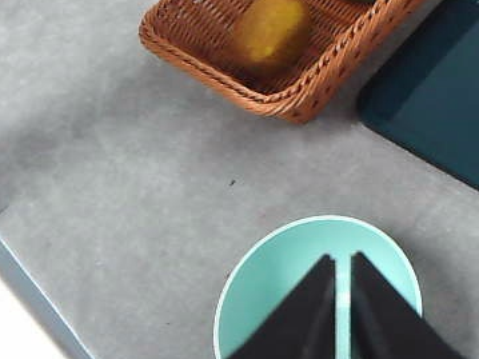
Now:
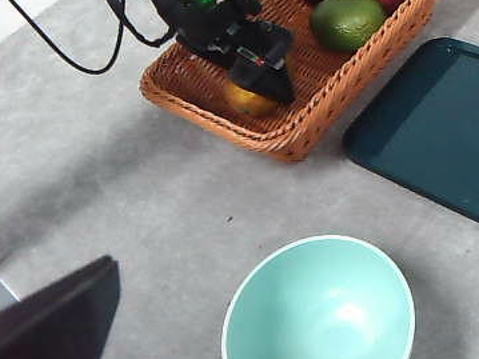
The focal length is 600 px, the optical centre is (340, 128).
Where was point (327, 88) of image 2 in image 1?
[339, 46]
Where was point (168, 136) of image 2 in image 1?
[171, 87]
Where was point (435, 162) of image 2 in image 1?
[455, 131]
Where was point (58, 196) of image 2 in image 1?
[56, 147]
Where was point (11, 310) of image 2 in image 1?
on the gripper
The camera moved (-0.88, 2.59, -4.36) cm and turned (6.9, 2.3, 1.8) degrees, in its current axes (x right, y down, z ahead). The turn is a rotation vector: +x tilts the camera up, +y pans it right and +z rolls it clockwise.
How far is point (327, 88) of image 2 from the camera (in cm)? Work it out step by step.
Same point in image 1: (339, 46)
Lens distortion: small
Corrected for the turn = (339, 46) rotated by (-6.9, -2.3, -1.8) degrees = (314, 119)
Shift in y = 119 - 88 = 31 px
Pixels from centre = 119 - 128 = -9 px
Depth = (focal length × move down - pixels from centre × move ahead) / shift = (600 × 2.59 - (-9) × (-4.36)) / 31 = (1554 - 39.24) / 31 = 1514.76 / 31 = 48.9 cm
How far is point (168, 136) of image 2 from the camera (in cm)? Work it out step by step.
Same point in image 1: (171, 87)
Lens distortion: small
Corrected for the turn = (171, 87) rotated by (-6.9, -2.3, -1.8) degrees = (145, 165)
Shift in y = 165 - 136 = 29 px
Pixels from centre = 165 - 128 = 37 px
Depth = (focal length × move down - pixels from centre × move ahead) / shift = (600 × 2.59 - 37 × (-4.36)) / 29 = (1554 - (-161.32)) / 29 = 1715.32 / 29 = 59.1 cm
